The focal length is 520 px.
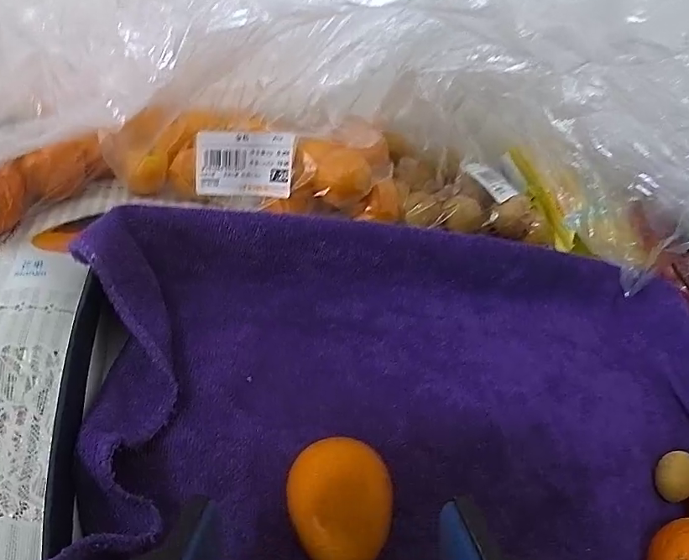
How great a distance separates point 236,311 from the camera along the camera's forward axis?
0.726ft

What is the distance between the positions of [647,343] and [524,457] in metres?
0.152

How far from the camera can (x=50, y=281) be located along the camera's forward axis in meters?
0.212

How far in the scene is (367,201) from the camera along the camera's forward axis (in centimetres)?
30.2

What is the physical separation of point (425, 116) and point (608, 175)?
10.7 cm

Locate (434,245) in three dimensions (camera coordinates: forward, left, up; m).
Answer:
(0.256, -0.045, 0.018)

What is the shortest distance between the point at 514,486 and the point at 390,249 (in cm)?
12.4

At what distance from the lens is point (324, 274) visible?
0.799 ft

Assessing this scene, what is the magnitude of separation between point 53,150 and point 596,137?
0.957ft

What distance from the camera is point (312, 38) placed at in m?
0.224

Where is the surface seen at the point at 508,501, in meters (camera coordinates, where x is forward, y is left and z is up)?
(0.177, -0.064, -0.083)

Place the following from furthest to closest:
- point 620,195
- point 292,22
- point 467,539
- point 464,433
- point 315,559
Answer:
point 620,195
point 464,433
point 292,22
point 315,559
point 467,539

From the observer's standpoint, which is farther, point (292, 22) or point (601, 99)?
point (601, 99)

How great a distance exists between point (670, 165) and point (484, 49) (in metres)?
0.107

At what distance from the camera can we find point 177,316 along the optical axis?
208 millimetres

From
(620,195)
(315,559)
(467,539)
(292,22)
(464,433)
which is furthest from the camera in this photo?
(620,195)

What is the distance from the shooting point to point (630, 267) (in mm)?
277

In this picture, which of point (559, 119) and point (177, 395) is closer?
point (177, 395)

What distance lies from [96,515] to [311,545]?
63 millimetres

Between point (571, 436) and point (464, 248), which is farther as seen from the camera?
point (464, 248)

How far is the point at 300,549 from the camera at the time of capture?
14.4 cm

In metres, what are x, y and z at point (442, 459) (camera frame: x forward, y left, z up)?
(0.186, -0.038, -0.068)

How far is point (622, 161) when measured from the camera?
0.234 meters
